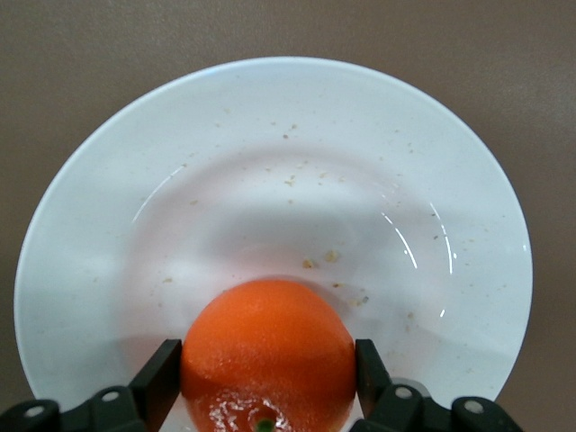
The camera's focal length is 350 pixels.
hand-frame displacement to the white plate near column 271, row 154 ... 2 mm to the right, 92 mm up, 1 mm back
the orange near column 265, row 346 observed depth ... 130 mm
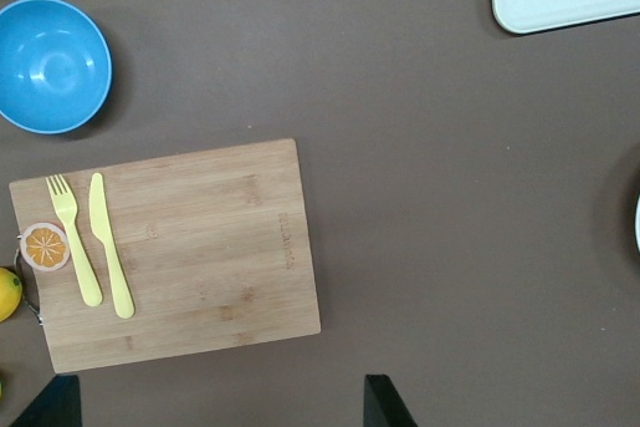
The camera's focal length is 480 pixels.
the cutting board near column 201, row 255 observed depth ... 563 mm
